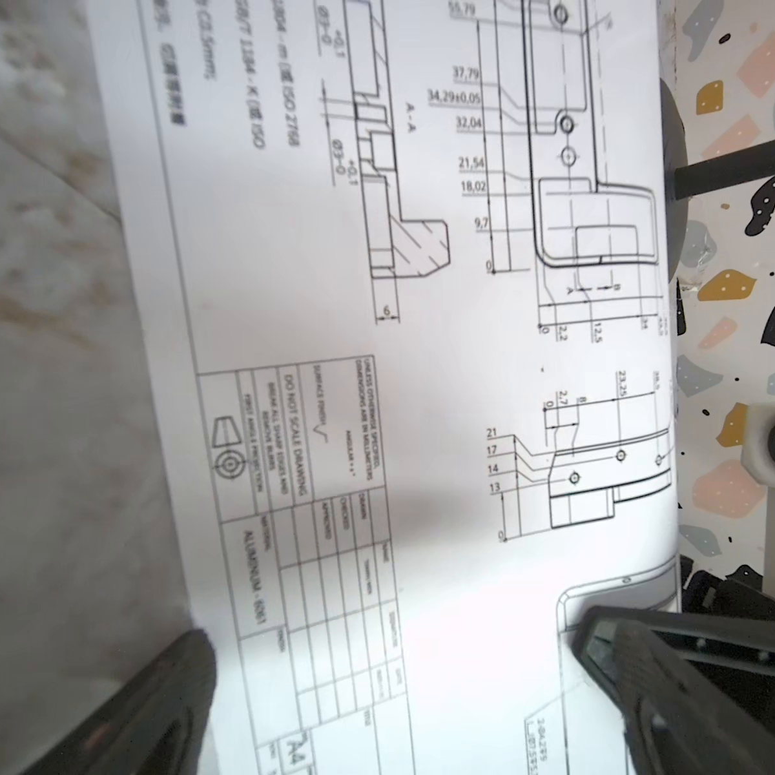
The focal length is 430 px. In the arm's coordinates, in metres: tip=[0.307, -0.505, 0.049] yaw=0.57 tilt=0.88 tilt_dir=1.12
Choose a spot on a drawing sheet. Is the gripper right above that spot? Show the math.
Drawing sheet: at (387, 170)
Spot straight below the gripper: (358, 625)
Gap right in the image ≈ 0.005 m
Gap up in the image ≈ 0.100 m
Image right, in the arm's axes = (cos(yaw), sin(yaw)) = (cos(0.57), sin(0.57)) = (0.842, 0.540)
Image up, in the arm's axes = (-sin(yaw), cos(yaw)) = (-0.540, 0.842)
Move = gap right · image right + gap up · image up = 0.005 · (0.842, 0.540) + 0.100 · (-0.540, 0.842) = (-0.050, 0.087) m
Goal = tip + move = (0.307, -0.505) + (-0.050, 0.087) = (0.257, -0.418) m
Distance to move = √((-0.050)² + 0.087²) = 0.100 m
Lined up (within 0.02 m)? 0.100 ≥ 0.02, so no
